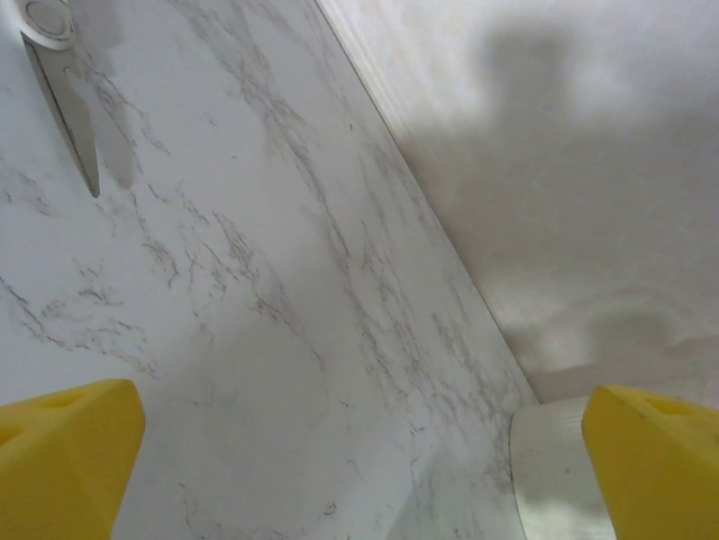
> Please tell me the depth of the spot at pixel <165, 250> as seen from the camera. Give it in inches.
9.2 inches
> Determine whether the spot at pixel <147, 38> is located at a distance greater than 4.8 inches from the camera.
yes
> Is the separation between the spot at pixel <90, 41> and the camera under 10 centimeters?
no
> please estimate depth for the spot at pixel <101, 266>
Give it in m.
0.202 meters
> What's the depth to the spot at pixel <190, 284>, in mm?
242 millimeters
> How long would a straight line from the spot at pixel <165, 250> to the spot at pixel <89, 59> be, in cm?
10.6 centimeters
